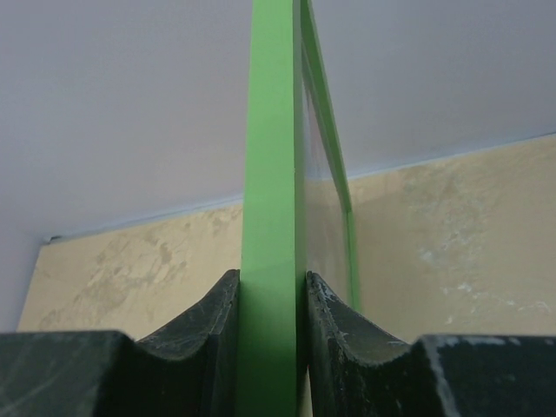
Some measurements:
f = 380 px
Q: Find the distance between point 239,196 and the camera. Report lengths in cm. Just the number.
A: 71.5
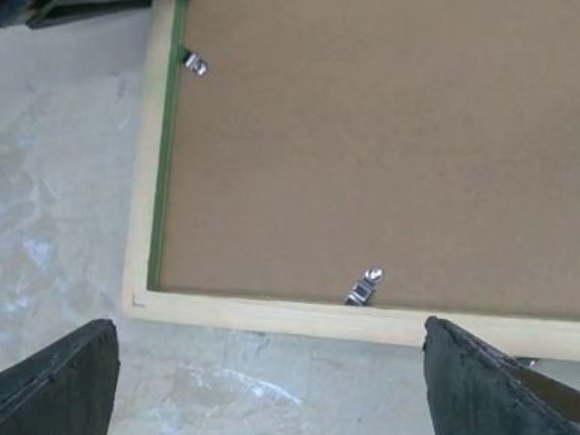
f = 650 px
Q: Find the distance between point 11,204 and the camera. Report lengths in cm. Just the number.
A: 39.3
